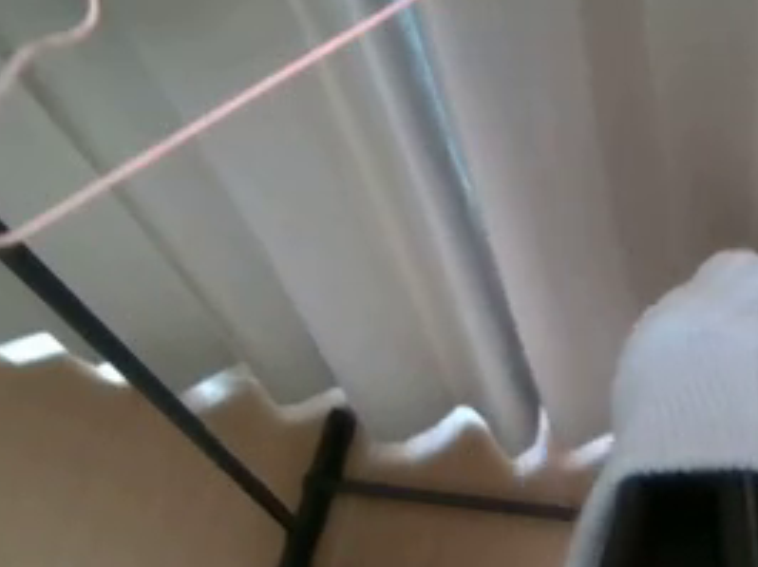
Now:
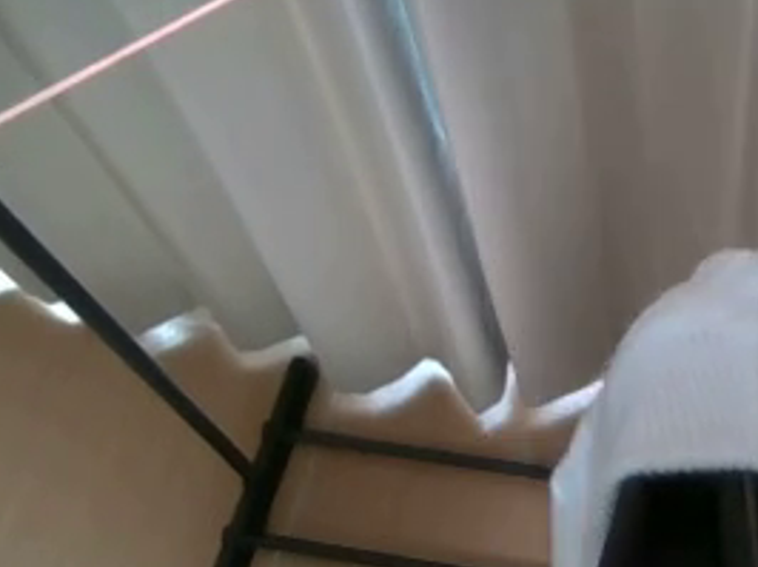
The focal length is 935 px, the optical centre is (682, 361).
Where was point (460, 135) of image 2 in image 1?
[488, 191]
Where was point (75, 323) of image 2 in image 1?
[121, 383]
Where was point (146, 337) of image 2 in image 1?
[189, 394]
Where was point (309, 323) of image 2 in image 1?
[345, 375]
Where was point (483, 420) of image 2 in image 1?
[517, 465]
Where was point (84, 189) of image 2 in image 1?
[129, 255]
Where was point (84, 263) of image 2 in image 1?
[130, 327]
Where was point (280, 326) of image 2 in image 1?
[318, 379]
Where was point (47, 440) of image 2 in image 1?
[96, 497]
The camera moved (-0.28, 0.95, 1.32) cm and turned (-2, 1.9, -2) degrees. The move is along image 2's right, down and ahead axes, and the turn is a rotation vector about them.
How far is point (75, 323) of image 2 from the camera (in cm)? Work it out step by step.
Match in image 1: (121, 383)
Lens distortion: too large to triangulate
Depth by eye ~ 145.8 cm
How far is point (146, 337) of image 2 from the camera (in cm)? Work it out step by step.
Match in image 1: (189, 394)
Lens distortion: small
With the camera's turn undone = (189, 394) rotated by (2, -1.9, 2) degrees = (149, 344)
Disparity in y = 344 - 337 = 7 px, too small to triangulate
Depth by eye ~ 142.4 cm
